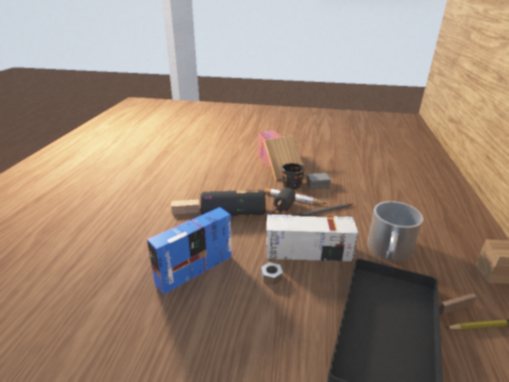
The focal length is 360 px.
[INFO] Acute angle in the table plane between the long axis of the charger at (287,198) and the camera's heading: 24°
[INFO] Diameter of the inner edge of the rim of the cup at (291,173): 50 millimeters
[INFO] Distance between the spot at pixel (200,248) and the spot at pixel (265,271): 114 millimeters
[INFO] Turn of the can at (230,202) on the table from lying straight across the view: 4°
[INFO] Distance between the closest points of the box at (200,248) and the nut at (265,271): 69 millimeters
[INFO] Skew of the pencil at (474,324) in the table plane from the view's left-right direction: 6°
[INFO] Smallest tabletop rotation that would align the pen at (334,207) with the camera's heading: 70°
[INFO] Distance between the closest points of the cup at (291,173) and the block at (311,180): 11 millimeters
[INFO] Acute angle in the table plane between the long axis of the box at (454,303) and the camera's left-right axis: 18°
